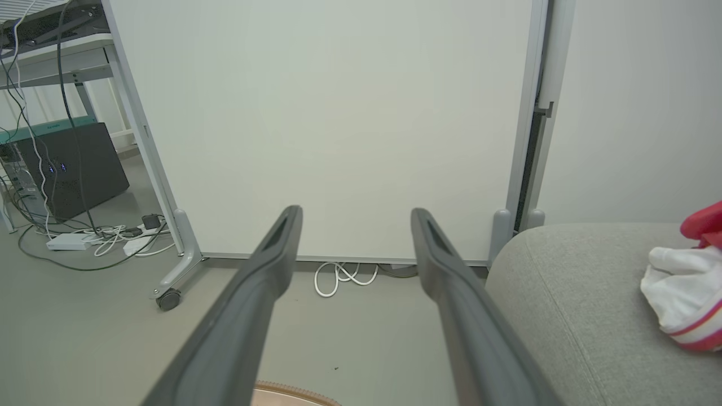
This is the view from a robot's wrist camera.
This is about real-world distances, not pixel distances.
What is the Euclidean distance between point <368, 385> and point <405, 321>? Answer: roughly 7.5 inches
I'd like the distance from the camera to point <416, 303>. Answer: roughly 30.2 inches
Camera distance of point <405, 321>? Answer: roughly 28.1 inches
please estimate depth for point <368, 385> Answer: roughly 22.5 inches
